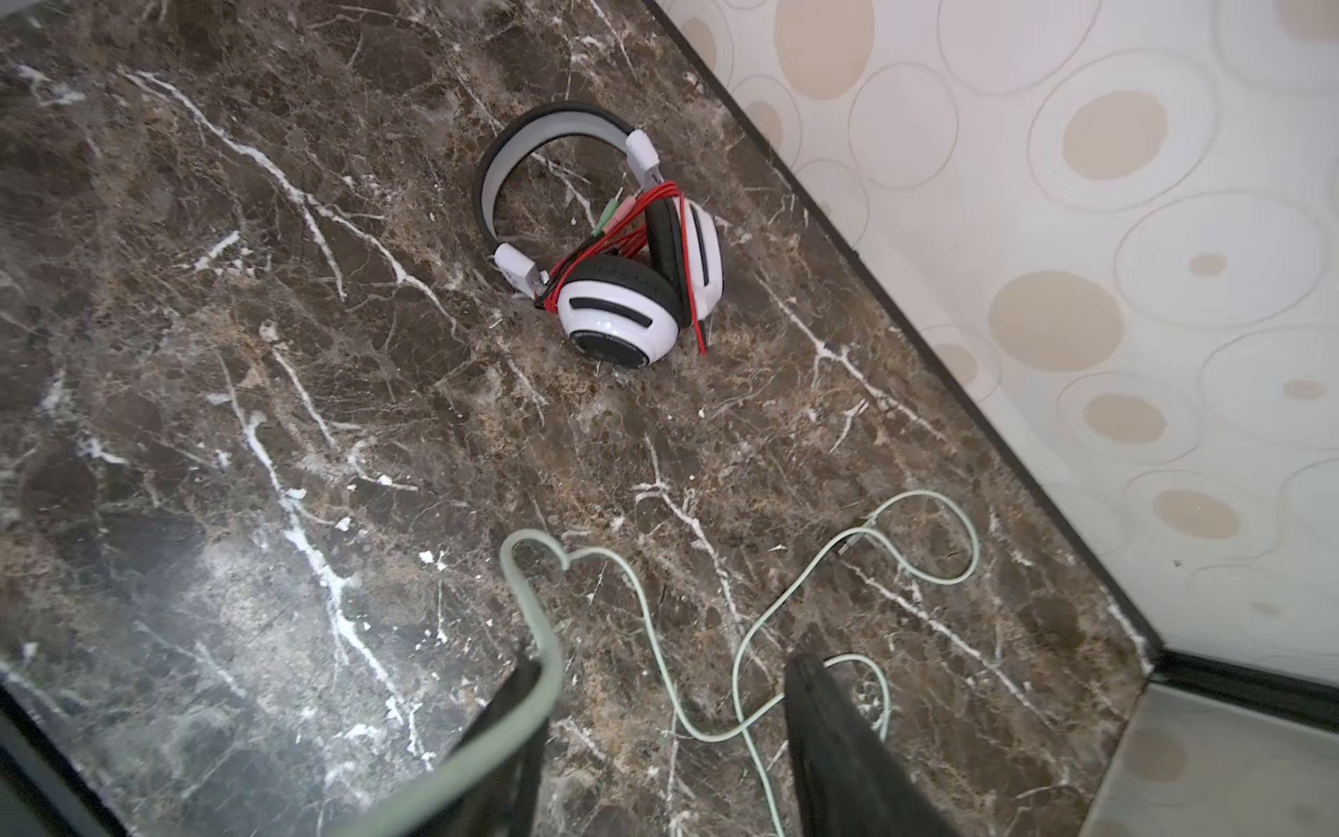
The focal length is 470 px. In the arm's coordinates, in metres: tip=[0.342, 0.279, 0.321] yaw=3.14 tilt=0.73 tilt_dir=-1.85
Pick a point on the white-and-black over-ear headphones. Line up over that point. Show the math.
White-and-black over-ear headphones: pixel (621, 303)
Where the gripper would land: (575, 569)
Gap right in the image ≈ 0.020 m
Gap up in the image ≈ 0.176 m
Image right, in the arm's axes = (cos(yaw), sin(yaw)) = (cos(3.14), sin(3.14)) = (-1.000, 0.002)
Image up, in the arm's axes = (-sin(yaw), cos(yaw)) = (-0.002, -1.000)
Move = gap right × image right + gap up × image up = 0.020 × (-1.000, 0.002) + 0.176 × (-0.002, -1.000) = (-0.020, -0.176) m
Goal = tip + move = (0.342, 0.279) + (-0.020, -0.176) = (0.322, 0.103) m
Distance to move = √((-0.020)² + (-0.176)²) = 0.177 m
Lined up to begin with (within 0.02 m)? 0.177 ≥ 0.02, so no
